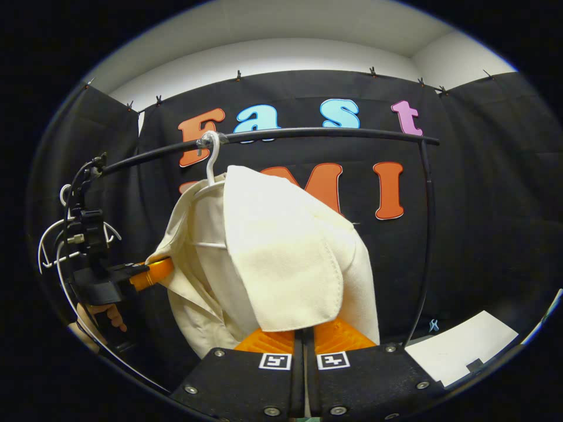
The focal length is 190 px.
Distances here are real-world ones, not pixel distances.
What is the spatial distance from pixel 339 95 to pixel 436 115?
66.1cm

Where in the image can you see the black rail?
[325, 132]

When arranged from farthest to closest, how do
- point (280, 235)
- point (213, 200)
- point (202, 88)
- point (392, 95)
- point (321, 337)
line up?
point (202, 88) > point (392, 95) > point (213, 200) > point (280, 235) > point (321, 337)

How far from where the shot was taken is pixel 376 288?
834 mm

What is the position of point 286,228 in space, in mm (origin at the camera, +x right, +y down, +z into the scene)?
(3, 13, 120)

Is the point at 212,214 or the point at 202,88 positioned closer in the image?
the point at 212,214

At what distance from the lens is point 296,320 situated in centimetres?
8.9

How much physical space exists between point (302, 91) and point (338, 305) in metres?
1.070

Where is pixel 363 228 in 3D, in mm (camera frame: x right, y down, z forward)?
(390, 96, 818)

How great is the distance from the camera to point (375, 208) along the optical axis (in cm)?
80.6

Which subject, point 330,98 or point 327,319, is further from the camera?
point 330,98

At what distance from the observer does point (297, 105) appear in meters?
0.811

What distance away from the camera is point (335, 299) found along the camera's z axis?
0.092 m

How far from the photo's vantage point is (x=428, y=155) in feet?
2.407

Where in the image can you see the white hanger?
[209, 167]

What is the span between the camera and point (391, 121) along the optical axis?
2.454ft

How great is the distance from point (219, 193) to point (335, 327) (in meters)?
0.226

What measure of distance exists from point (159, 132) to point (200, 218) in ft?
3.512

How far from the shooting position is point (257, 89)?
32.76 inches
